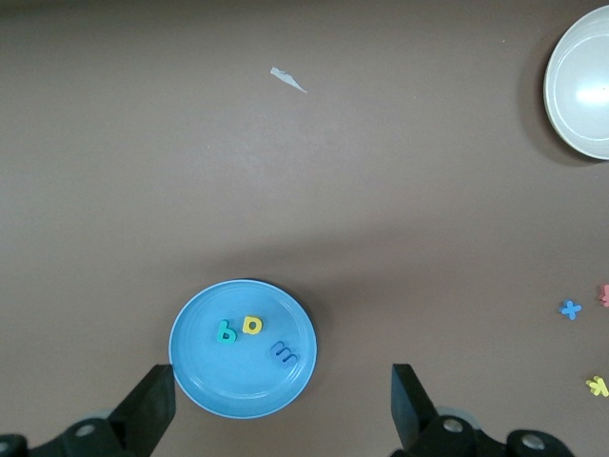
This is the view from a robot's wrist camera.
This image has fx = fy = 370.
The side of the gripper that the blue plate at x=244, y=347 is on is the left.
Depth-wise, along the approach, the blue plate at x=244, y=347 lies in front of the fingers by 34.1cm.
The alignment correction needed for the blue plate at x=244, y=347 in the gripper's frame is 7.9cm left and 12.8cm down.
